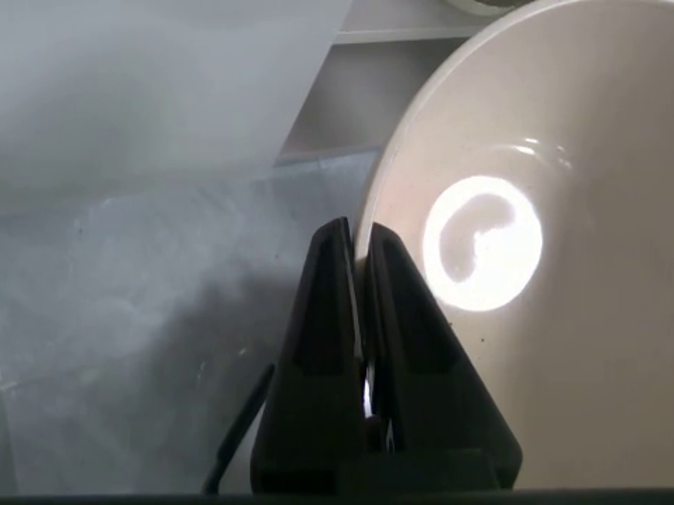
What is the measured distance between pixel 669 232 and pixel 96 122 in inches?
17.27

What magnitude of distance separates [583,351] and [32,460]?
2.402ft

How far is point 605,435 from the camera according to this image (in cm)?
14.7

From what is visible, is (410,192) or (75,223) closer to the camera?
(410,192)

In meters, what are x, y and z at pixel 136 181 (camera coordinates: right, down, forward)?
(-0.262, -0.093, 0.588)

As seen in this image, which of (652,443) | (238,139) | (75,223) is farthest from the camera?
(75,223)

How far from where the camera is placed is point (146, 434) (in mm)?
674

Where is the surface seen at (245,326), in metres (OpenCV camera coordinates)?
(-0.153, 0.122, 0.750)

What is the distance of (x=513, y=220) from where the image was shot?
0.174 m

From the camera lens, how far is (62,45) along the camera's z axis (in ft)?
0.997

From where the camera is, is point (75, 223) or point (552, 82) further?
point (75, 223)

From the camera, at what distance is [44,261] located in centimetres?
66.1

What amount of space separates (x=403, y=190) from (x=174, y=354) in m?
0.647

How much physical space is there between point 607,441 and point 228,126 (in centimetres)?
46.3

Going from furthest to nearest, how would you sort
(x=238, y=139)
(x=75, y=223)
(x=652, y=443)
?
(x=75, y=223) → (x=238, y=139) → (x=652, y=443)

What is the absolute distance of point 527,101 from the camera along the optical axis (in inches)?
5.92

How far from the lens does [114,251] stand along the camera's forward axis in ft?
2.291

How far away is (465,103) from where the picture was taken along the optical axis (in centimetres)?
13.8

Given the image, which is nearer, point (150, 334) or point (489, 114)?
point (489, 114)

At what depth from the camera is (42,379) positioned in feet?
2.083

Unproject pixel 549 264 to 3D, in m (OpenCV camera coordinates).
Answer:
(0.081, 0.005, 0.177)

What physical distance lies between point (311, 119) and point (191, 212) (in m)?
0.249

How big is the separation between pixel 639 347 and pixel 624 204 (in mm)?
51
